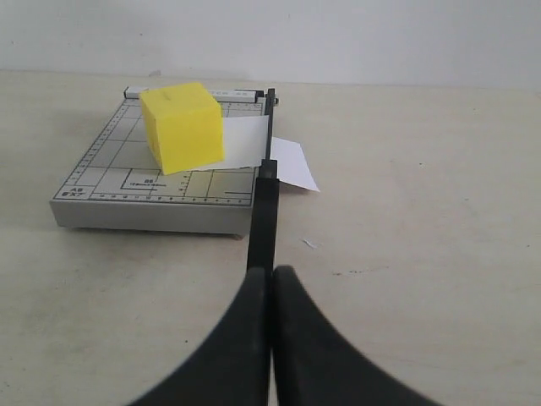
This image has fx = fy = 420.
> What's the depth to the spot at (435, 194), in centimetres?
approx. 44.7 centimetres
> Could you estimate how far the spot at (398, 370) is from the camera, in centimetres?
approx. 28.2 centimetres
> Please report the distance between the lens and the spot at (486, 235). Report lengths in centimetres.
approx. 39.5 centimetres
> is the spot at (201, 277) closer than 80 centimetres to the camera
yes
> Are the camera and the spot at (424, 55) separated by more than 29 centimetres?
yes
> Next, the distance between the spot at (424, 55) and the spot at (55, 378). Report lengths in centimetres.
approx. 62.3 centimetres
